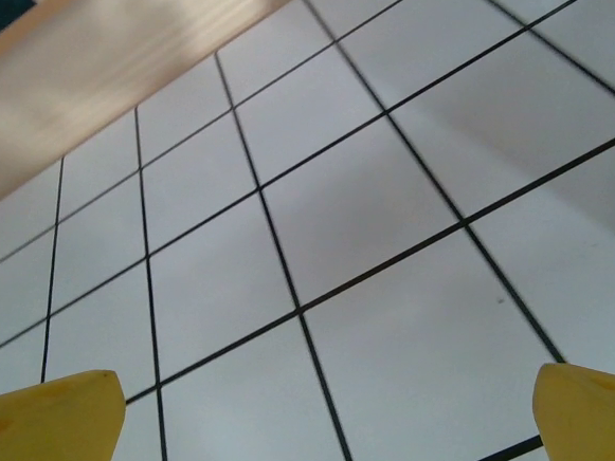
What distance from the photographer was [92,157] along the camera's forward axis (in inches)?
16.61

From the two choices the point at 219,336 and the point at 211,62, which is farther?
the point at 211,62

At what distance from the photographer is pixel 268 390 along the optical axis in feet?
0.72

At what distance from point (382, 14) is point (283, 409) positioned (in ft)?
0.97

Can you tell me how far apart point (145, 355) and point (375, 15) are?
0.997 feet

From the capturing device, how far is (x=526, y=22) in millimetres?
261

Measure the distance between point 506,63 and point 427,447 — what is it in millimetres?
221

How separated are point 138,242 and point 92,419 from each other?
0.26m

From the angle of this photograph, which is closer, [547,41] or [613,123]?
[613,123]

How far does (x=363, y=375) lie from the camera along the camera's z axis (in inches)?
7.88

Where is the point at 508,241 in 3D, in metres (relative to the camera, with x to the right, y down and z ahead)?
(0.098, 0.005, 0.200)

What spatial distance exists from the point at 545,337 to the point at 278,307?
0.443ft

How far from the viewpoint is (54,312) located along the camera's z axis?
32.9 centimetres

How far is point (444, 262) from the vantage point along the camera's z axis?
210 mm

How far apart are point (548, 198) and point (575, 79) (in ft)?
0.25

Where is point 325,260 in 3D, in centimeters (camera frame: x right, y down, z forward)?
(1.0, 1.7, 24.1)

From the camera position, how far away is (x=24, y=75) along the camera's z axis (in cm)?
39.1

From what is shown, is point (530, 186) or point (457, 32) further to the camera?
point (457, 32)

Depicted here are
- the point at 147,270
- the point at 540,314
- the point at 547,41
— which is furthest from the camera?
the point at 147,270

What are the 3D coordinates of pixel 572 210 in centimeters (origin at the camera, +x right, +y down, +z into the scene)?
(12.5, -0.9, 19.3)

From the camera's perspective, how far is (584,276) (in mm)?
178

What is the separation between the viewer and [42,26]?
36.8 cm

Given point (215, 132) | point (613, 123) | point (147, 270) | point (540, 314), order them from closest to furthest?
point (540, 314)
point (613, 123)
point (147, 270)
point (215, 132)
